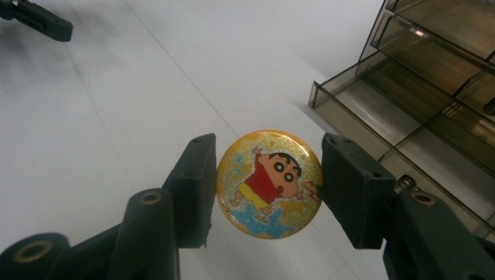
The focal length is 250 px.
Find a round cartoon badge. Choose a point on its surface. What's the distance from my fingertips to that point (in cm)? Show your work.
Where the fingertips would meet: pixel (267, 154), depth ≈ 11.2 cm
Round cartoon badge: pixel (269, 175), depth ≈ 8.4 cm
Forward = object depth - fingertip depth = 8.4 - 11.2 = -2.8 cm
Right of the fingertips ≈ -0.2 cm
Down from the fingertips ≈ 0.5 cm
Total distance = sqrt(forward^2 + right^2 + down^2) = sqrt((-2.8)^2 + (-0.2)^2 + 0.5^2) = 2.9 cm
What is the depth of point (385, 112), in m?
0.226
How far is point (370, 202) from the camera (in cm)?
6.9
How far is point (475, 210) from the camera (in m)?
0.177
